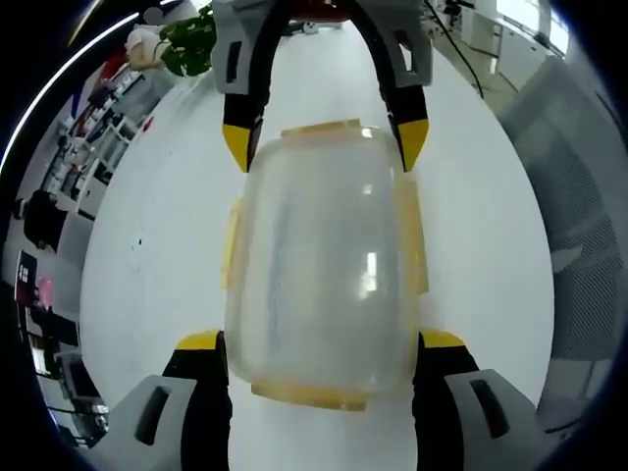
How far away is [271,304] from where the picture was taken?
5.83 inches

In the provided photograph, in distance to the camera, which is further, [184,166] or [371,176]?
[184,166]

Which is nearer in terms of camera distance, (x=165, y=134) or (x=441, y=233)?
(x=441, y=233)

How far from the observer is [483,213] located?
0.514 feet

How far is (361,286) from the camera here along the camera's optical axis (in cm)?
13.7

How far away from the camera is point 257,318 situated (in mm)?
147

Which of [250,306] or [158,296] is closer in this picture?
[250,306]

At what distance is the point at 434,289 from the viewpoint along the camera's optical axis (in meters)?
0.149

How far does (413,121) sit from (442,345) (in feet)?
0.409

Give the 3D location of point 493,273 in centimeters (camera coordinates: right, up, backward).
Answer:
(15.7, -3.4, -13.7)

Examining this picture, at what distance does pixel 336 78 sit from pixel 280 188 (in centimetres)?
27.0

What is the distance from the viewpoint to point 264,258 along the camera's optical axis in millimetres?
159

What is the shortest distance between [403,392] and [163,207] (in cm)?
40.4

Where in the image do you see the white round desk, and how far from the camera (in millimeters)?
[146, 245], 259 millimeters

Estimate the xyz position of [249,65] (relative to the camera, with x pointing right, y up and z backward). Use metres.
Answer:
(-0.039, 0.096, -0.083)

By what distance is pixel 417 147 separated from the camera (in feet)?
0.388

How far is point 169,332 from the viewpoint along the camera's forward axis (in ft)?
0.635

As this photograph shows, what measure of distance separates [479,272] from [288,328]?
0.167m
